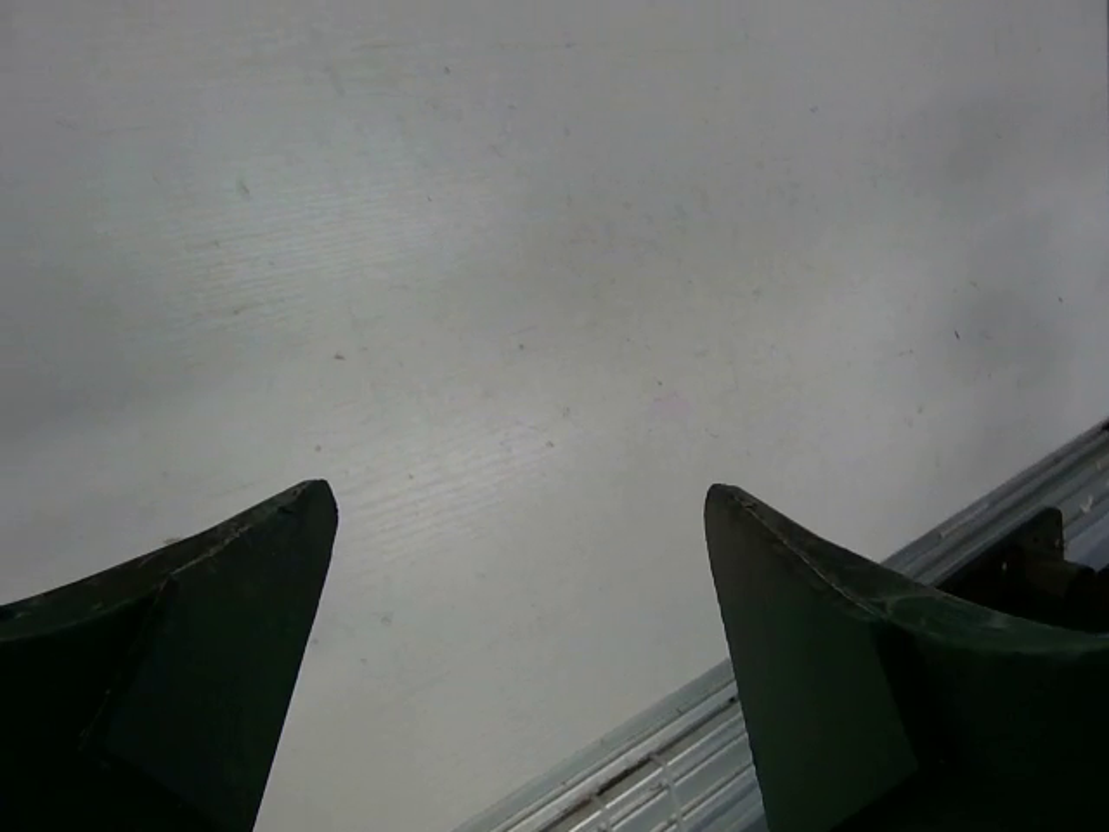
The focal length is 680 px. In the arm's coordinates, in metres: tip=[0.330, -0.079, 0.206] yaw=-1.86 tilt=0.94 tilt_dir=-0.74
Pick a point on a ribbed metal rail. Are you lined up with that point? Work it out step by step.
Ribbed metal rail: pixel (661, 770)
Spot straight below the gripper: (322, 434)
Error right in the picture ≈ 0.212 m
Error up in the picture ≈ -0.232 m
Picture right, in the arm's axes = (cos(yaw), sin(yaw)) = (cos(-1.86), sin(-1.86)) = (-0.285, -0.958)
Picture up, in the arm's axes = (-sin(yaw), cos(yaw)) = (0.958, -0.285)
Move = error right × picture right + error up × picture up = 0.212 × (-0.285, -0.958) + (-0.232) × (0.958, -0.285) = (-0.283, -0.137) m
Target = tip + move = (0.330, -0.079) + (-0.283, -0.137) = (0.047, -0.216) m
Distance to move = √((-0.283)² + (-0.137)²) = 0.314 m
Lined up (within 0.02 m)? 0.314 ≥ 0.02, so no
